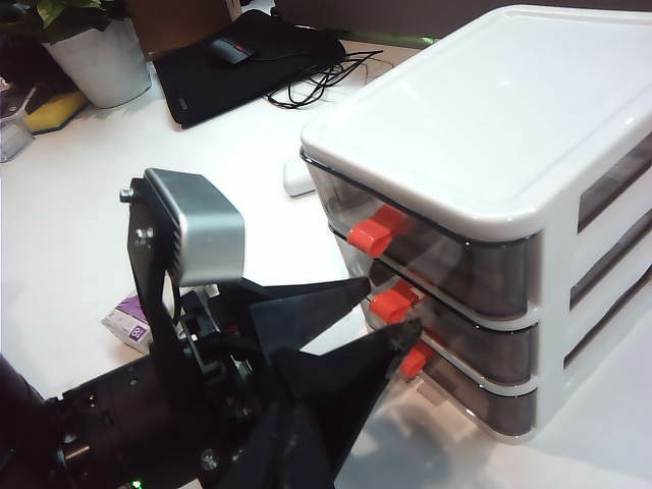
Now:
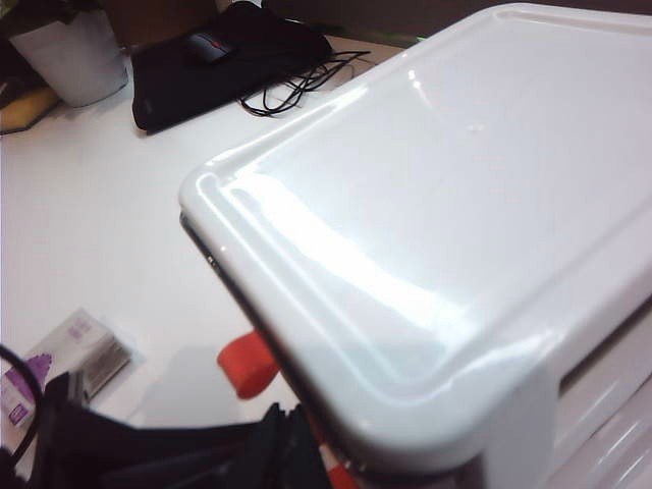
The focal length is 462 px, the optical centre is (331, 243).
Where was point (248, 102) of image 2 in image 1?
[274, 97]
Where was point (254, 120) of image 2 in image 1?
[283, 112]
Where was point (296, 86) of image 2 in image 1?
[318, 82]
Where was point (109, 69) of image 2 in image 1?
[135, 73]
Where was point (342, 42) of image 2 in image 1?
[352, 44]
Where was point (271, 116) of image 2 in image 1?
[298, 108]
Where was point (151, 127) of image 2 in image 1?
[186, 122]
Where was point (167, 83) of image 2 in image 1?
[196, 83]
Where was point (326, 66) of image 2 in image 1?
[342, 65]
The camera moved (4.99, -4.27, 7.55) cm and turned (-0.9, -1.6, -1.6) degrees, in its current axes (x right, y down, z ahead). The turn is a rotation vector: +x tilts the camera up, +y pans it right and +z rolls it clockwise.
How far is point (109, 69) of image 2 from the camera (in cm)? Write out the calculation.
In image 1: (135, 73)
Lens distortion: small
Corrected for the turn = (135, 73) rotated by (0.9, 1.6, 1.6) degrees = (154, 61)
Parallax in x = 154 - 109 = 45 px
Pixels from centre = 154 - 331 = -177 px
Depth = (focal length * move right - pixels from centre * move ahead) / parallax = (462 * 4.99 - (-177) * 7.55) / 45 = (2305.38 - (-1336.35)) / 45 = 3641.73 / 45 = 80.9 cm
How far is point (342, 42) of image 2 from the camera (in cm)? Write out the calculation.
In image 1: (352, 44)
Lens distortion: small
Corrected for the turn = (352, 44) rotated by (0.9, 1.6, 1.6) degrees = (371, 36)
Parallax in x = 371 - 342 = 29 px
Pixels from centre = 371 - 331 = 40 px
Depth = (focal length * move right - pixels from centre * move ahead) / parallax = (462 * 4.99 - 40 * 7.55) / 29 = (2305.38 - 302) / 29 = 2003.38 / 29 = 69.1 cm
